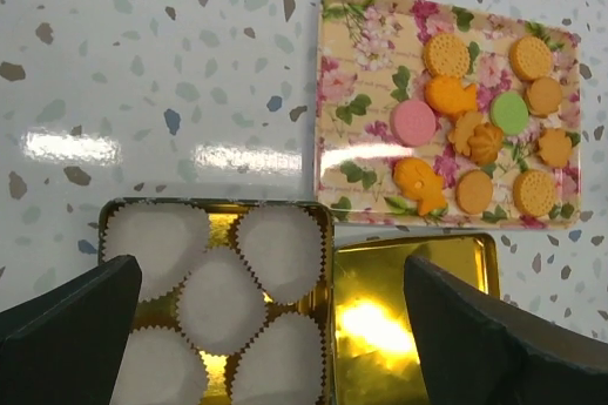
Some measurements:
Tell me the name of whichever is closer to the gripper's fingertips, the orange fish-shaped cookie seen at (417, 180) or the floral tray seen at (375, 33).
The orange fish-shaped cookie
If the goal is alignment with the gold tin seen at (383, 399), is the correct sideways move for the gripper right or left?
Right
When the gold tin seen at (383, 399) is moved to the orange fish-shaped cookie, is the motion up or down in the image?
Up
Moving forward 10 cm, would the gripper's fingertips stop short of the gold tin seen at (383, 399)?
No
